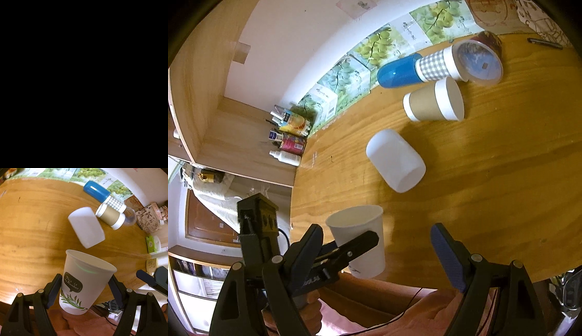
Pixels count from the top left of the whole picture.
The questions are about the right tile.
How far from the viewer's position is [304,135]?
0.581 metres

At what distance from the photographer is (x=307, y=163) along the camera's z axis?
21.15 inches

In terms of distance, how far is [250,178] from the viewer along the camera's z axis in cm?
48.7

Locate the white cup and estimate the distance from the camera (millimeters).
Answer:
(395, 160), 220 millimeters

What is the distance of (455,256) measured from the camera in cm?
7.4

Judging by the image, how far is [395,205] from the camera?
0.267 metres

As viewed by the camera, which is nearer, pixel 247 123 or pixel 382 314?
pixel 247 123

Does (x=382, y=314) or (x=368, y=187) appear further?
(x=382, y=314)

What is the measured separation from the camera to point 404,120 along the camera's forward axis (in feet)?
0.957

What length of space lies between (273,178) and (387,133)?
0.505 metres

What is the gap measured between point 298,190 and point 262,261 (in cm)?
47.2

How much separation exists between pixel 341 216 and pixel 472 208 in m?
0.175

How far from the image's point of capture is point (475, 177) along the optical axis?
19.1cm

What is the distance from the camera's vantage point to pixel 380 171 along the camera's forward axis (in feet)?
0.811

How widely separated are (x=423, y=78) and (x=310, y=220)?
46.7 centimetres

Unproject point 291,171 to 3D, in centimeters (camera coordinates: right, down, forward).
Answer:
(-35.3, -4.5, 58.9)

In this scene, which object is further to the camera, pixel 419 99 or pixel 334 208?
pixel 334 208

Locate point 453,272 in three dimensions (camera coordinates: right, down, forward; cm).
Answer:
(4.3, 5.0, 7.2)
